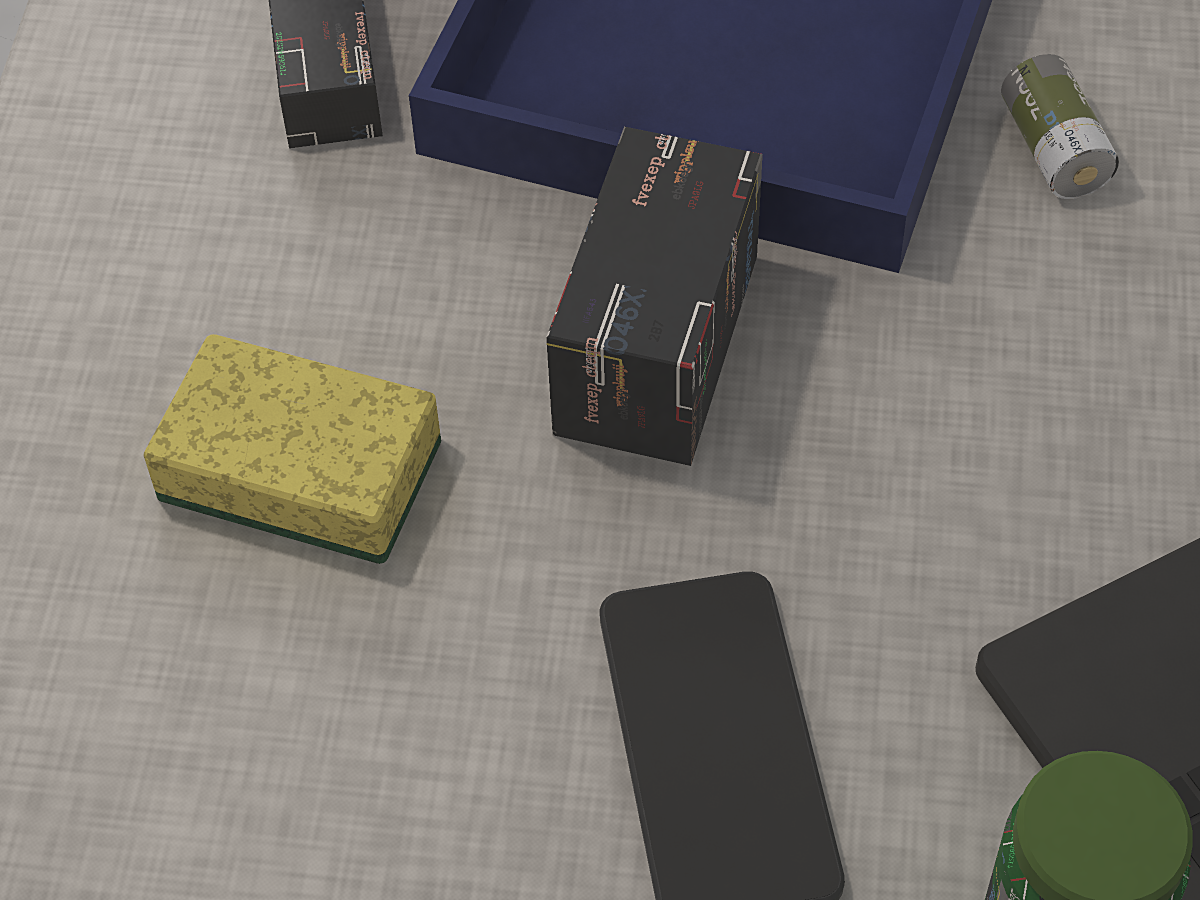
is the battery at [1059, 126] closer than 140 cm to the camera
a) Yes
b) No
a) Yes
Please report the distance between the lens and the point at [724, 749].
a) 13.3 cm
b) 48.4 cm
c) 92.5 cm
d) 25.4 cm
c) 92.5 cm
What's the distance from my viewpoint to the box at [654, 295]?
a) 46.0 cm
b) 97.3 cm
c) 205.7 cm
b) 97.3 cm
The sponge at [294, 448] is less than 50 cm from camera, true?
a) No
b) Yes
a) No
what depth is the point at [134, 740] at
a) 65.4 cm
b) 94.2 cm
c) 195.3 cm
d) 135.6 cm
b) 94.2 cm
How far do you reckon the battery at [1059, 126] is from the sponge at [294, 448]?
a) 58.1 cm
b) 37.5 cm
b) 37.5 cm
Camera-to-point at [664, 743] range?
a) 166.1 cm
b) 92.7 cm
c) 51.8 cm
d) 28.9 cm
b) 92.7 cm
